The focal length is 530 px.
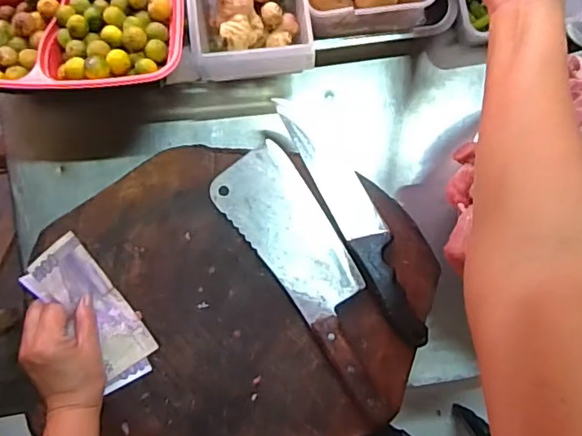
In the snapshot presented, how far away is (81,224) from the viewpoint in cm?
58.4

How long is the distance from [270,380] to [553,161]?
37.4 centimetres

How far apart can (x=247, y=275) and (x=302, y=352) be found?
106 millimetres

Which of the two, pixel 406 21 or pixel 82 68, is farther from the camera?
pixel 406 21

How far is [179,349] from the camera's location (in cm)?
58.3

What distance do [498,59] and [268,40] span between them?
10.85 inches

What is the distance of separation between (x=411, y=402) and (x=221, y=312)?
887 millimetres

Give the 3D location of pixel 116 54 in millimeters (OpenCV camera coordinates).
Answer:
(-168, -158, 528)

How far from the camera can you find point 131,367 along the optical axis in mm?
580

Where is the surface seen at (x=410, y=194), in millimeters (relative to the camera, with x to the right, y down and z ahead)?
(163, -32, 726)

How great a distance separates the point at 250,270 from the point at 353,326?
0.439 ft

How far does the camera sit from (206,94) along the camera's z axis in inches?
27.64

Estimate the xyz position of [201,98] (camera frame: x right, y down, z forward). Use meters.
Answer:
(-0.116, -0.155, 0.702)

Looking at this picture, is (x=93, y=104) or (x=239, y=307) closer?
(x=239, y=307)

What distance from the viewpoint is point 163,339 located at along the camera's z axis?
1.912 ft

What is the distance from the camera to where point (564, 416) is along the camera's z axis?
0.858ft

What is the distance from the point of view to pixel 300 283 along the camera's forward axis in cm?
59.4

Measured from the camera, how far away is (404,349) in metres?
0.591

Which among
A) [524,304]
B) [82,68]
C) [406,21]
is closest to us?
[524,304]

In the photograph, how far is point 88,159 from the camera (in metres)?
0.687

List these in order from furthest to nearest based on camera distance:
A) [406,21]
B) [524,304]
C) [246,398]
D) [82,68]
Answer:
[406,21], [246,398], [82,68], [524,304]

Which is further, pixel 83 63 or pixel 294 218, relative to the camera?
pixel 294 218

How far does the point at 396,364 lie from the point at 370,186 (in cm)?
20.4
